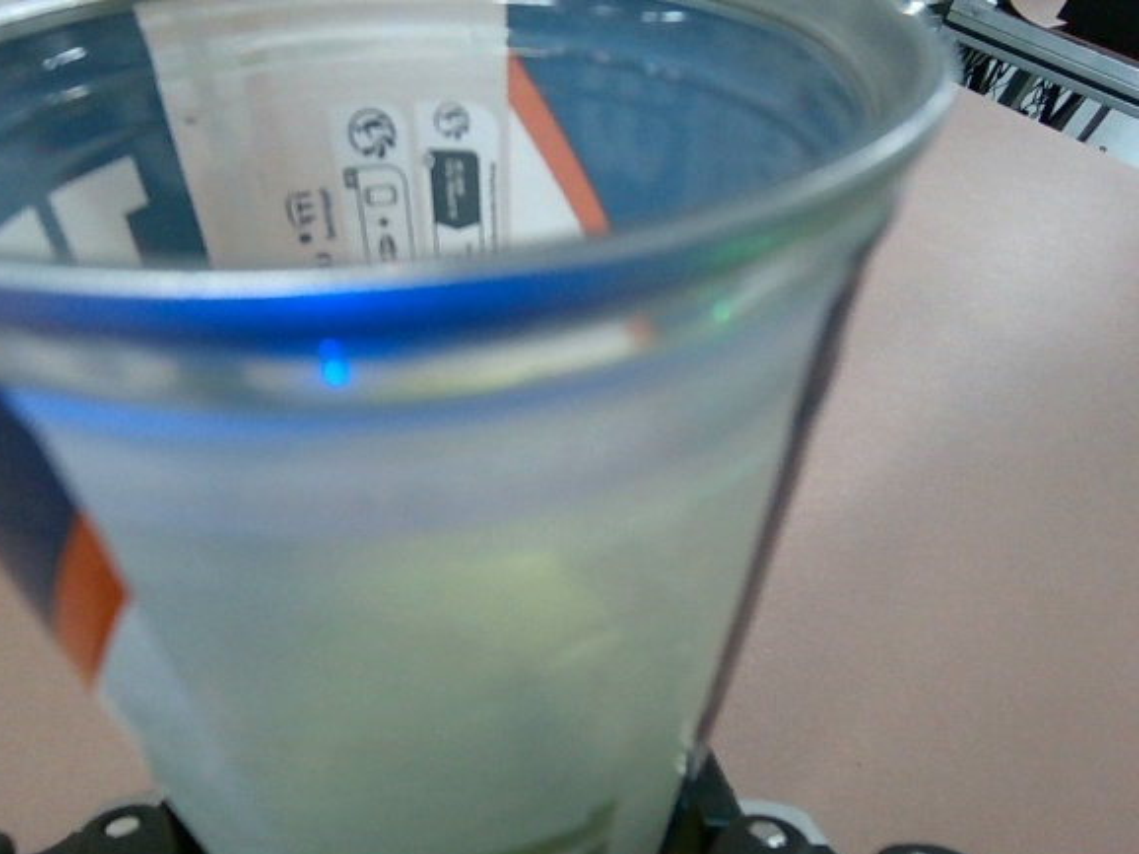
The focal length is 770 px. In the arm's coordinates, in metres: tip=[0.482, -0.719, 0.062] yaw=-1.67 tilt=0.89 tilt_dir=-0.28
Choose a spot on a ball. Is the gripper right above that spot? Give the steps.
Ball: at (509, 673)
Where the gripper would land: (466, 770)
Error right in the picture ≈ -0.007 m (measured parallel to the ground, though from here the point appears right of the landing spot)
Error up in the picture ≈ -0.024 m (measured parallel to the ground, though from here the point appears above the landing spot)
Picture right, in the arm's axes = (cos(yaw), sin(yaw)) = (cos(-1.67), sin(-1.67)) = (-0.099, -0.995)
Picture up, in the arm's axes = (-sin(yaw), cos(yaw)) = (0.995, -0.099)
Move = error right * picture right + error up * picture up = -0.007 * (-0.099, -0.995) + (-0.024) * (0.995, -0.099) = (-0.023, 0.009) m
Target = tip + move = (0.482, -0.719) + (-0.023, 0.009) = (0.459, -0.710) m
Length of the move = sqrt((-0.023)^2 + 0.009^2) = 0.025 m
Lined up (within 0.02 m)? 0.025 >= 0.02, so no
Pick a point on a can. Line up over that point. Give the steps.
Can: at (452, 594)
Where the gripper would land: (466, 770)
Error right in the picture ≈ -0.015 m
Error up in the picture ≈ -0.020 m (measured parallel to the ground, though from here the point appears above the landing spot)
Picture right, in the arm's axes = (cos(yaw), sin(yaw)) = (cos(-1.67), sin(-1.67)) = (-0.099, -0.995)
Picture up, in the arm's axes = (-sin(yaw), cos(yaw)) = (0.995, -0.099)
Move = error right * picture right + error up * picture up = -0.015 * (-0.099, -0.995) + (-0.020) * (0.995, -0.099) = (-0.018, 0.017) m
Target = tip + move = (0.482, -0.719) + (-0.018, 0.017) = (0.464, -0.702) m
Length of the move = sqrt((-0.018)^2 + 0.017^2) = 0.025 m
Already lined up (within 0.02 m)? 0.025 >= 0.02, so no
